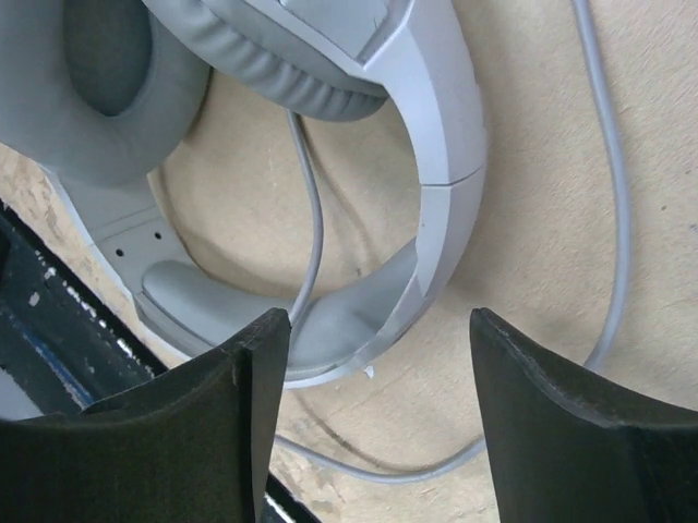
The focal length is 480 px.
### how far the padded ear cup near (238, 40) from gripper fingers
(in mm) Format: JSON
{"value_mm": 86}

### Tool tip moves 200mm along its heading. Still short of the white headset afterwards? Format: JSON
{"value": false}

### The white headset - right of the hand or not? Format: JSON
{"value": false}

